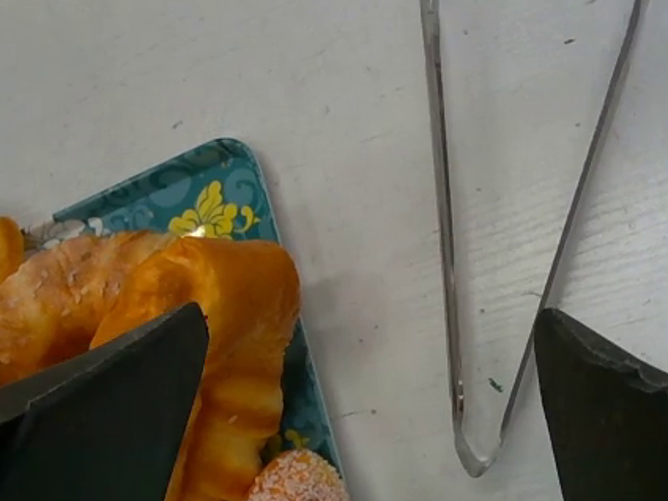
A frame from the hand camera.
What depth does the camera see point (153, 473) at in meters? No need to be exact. Approx. 0.12 m.
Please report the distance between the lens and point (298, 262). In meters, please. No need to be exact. Approx. 0.33 m.
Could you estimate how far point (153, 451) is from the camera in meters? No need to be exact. Approx. 0.12 m.
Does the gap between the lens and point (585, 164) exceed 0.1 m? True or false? True.
